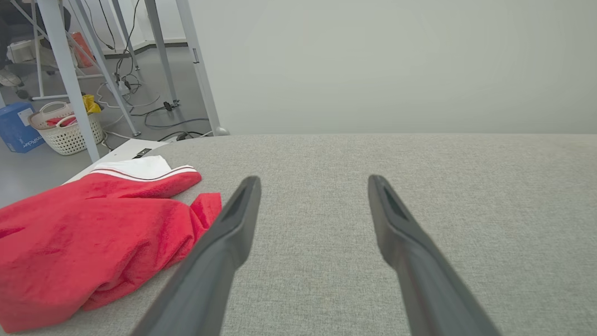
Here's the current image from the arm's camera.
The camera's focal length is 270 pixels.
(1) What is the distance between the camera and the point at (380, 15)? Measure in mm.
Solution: ~539 mm.
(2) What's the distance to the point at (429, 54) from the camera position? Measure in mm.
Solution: ~566 mm.
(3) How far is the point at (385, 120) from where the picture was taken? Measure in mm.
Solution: ~673 mm.
